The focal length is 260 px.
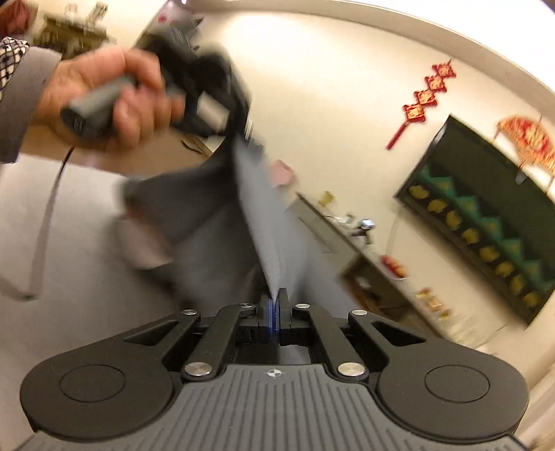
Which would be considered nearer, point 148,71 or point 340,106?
point 148,71

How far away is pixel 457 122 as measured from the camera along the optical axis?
139.8 centimetres

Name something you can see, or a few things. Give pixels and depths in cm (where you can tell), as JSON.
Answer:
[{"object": "low cabinet", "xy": [332, 236], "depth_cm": 165.4}, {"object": "dark wall panel", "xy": [486, 215], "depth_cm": 126.8}, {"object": "grey garment", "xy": [215, 222]}]

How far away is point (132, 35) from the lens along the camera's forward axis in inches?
114.37

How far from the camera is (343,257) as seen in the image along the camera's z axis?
1.601 meters

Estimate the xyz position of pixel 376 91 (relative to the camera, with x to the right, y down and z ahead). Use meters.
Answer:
(0.877, -1.221, 1.871)

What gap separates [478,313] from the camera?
1301 mm

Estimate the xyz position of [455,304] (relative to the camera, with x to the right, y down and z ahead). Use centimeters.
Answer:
(123.6, 47.8, 141.9)

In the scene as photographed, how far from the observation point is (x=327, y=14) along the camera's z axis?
7.087 feet

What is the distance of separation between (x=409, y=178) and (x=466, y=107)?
822 mm

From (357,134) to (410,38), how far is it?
1.192 meters

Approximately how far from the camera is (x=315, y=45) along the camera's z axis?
2.246 metres

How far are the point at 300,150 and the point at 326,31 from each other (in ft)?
4.916

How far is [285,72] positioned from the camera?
243.2 cm

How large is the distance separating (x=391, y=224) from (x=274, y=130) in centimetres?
145.1

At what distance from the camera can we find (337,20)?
6.876 ft

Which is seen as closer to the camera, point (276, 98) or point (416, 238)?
point (416, 238)

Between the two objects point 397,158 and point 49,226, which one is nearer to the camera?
point 49,226
